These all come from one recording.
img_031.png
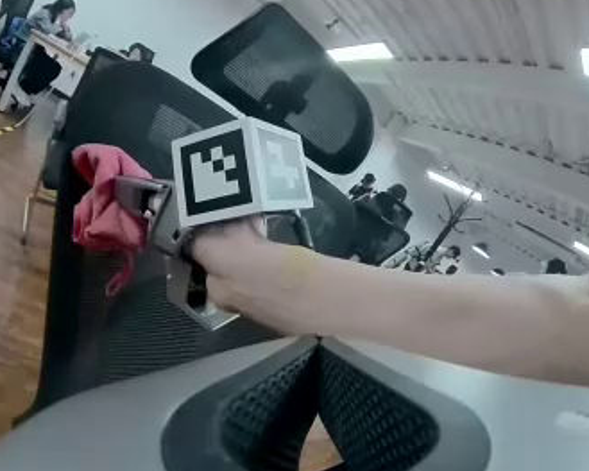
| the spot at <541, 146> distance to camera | 7.6 feet |
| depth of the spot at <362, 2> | 7.3 feet |
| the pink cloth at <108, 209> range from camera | 0.8 feet |
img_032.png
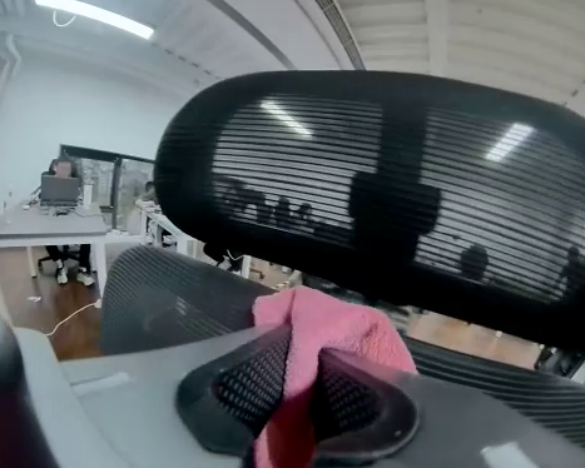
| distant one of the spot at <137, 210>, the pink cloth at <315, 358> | the spot at <137, 210> |
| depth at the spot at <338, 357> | 0.3 feet |
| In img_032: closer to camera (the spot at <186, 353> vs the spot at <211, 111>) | the spot at <186, 353> |
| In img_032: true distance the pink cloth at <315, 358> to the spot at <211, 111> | 0.6 feet |
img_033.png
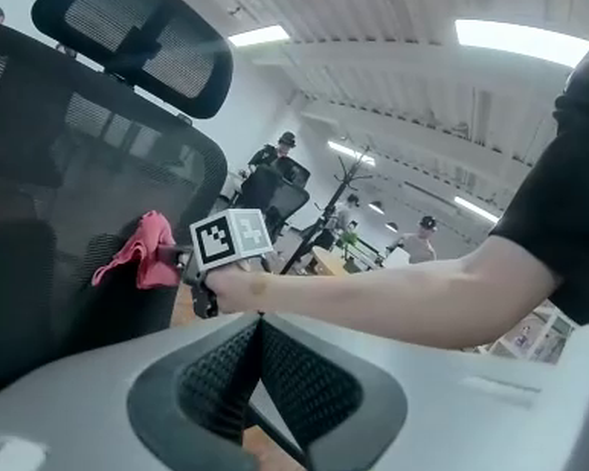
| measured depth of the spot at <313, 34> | 7.5 feet |
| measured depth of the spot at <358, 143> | 14.8 feet |
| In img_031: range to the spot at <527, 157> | 8.6 feet |
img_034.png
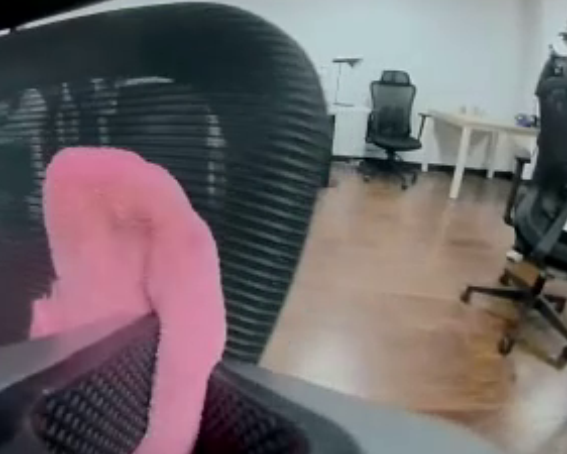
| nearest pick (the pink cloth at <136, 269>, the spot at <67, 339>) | the spot at <67, 339> |
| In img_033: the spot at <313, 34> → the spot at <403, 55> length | 4.1 feet |
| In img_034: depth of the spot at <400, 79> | 9.7 feet |
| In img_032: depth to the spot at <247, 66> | 6.9 feet |
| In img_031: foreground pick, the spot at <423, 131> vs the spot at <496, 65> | the spot at <496, 65> |
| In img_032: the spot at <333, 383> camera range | 0.3 feet |
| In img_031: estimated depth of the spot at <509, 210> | 12.5 feet |
